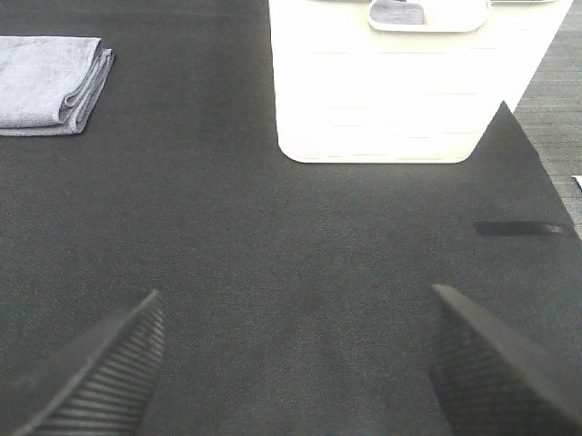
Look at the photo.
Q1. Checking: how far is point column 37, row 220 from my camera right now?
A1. 16.8 in

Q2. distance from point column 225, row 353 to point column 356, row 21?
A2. 10.8 in

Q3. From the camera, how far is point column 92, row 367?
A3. 3.1 in

